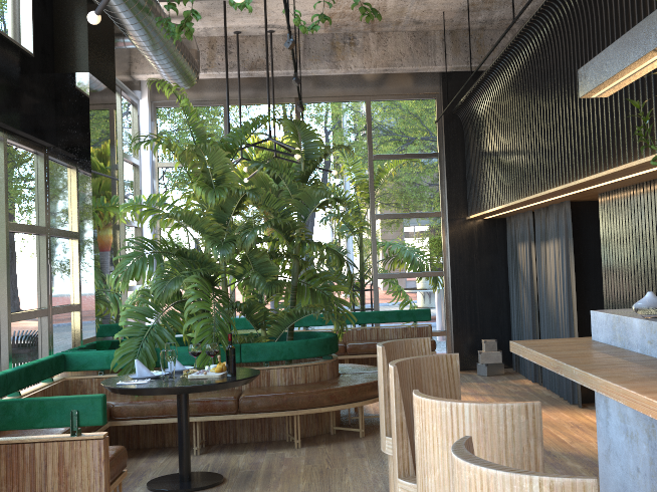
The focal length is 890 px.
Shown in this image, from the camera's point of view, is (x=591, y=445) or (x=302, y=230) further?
(x=302, y=230)

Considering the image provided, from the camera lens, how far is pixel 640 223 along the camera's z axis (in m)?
6.83

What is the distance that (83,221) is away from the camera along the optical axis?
7.91 m

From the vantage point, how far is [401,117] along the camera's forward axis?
12199 mm

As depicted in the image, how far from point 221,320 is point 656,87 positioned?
13.7ft

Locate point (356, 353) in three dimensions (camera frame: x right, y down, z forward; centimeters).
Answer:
(36, 138, 1147)

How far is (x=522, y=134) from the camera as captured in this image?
27.9ft

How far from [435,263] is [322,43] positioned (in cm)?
332

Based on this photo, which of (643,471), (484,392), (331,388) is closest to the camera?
(643,471)

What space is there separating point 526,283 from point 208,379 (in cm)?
540

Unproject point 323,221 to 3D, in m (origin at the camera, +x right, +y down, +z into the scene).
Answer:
(-0.06, -0.34, 12.17)

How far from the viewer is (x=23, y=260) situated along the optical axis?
7.42 m

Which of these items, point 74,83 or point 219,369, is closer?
point 219,369

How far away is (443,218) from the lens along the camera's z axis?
1211cm

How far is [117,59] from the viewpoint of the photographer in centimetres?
1059

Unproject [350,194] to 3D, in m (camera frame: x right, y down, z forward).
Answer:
(0.30, -0.71, 12.18)

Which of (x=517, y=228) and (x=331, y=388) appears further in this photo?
(x=517, y=228)

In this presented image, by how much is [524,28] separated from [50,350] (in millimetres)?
4955

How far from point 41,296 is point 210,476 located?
2432 mm

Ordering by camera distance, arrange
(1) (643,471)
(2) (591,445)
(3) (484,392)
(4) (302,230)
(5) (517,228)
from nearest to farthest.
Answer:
1. (1) (643,471)
2. (2) (591,445)
3. (4) (302,230)
4. (3) (484,392)
5. (5) (517,228)

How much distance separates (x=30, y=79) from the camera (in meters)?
7.28

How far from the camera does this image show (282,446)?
7519 millimetres

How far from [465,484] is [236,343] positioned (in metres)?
6.57
